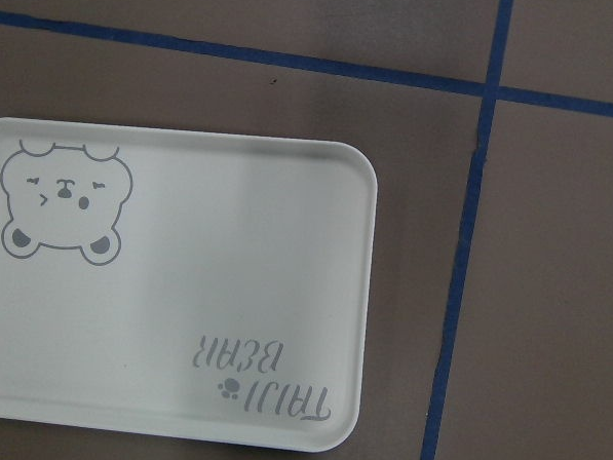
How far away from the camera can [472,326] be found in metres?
0.346

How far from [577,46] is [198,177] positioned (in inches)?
11.66

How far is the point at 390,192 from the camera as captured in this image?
13.80 inches

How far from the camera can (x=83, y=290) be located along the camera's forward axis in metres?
0.361

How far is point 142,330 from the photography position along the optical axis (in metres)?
0.358

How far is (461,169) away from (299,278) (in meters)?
0.144

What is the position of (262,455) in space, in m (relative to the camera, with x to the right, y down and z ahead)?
(-0.033, 0.167, 0.353)

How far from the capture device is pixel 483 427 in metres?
0.345

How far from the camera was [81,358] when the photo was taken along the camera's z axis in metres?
0.360

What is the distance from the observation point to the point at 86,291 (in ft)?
1.185

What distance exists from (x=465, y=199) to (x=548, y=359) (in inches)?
5.16

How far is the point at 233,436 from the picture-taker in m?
0.350

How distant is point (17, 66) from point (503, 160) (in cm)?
37.6

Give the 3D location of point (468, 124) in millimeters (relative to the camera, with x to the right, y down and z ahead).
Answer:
(120, -78, 349)

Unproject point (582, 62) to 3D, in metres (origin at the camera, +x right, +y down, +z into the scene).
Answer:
(0.203, -0.123, 0.345)

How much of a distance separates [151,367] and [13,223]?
6.01 inches

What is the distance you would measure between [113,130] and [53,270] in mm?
115

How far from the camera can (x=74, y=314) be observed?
0.361m
